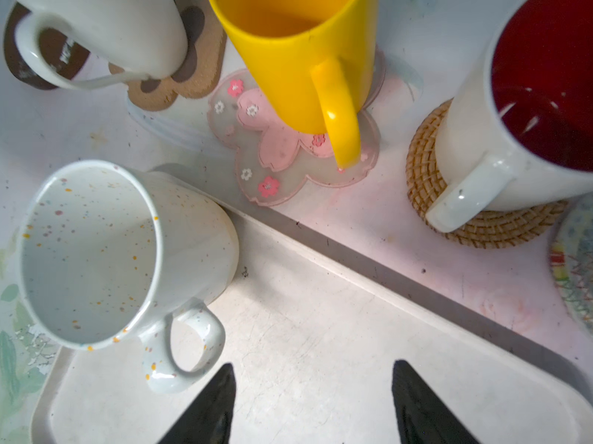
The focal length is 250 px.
Find the distance between the spot at <257, 258> and the camera. (Unit: centimeters)
21.1 centimetres
Compare the depth of the spot at <207, 222> and the spot at <179, 222>; which is closer to the camera?
the spot at <179, 222>
Next, the distance between the spot at <179, 222> and the spot at <286, 406>. (Unit: centimeters)
15.5 centimetres
Find the distance between the spot at <264, 397> and the spot at <257, 258>. (Unit: centimeters)
10.3 centimetres
